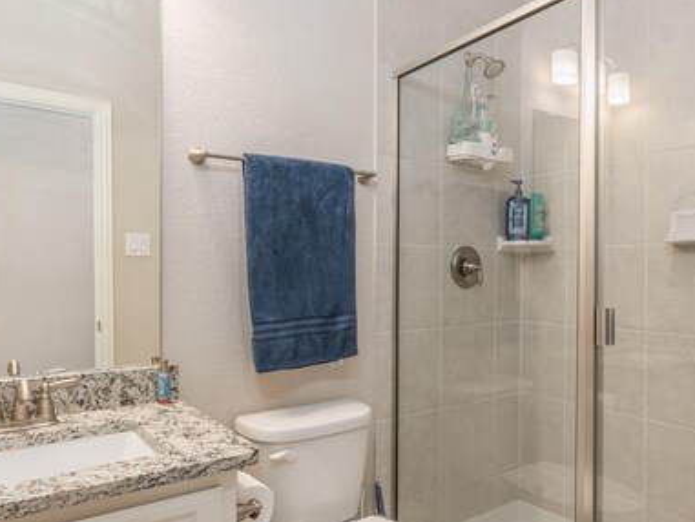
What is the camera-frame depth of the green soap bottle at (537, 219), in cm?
179.6
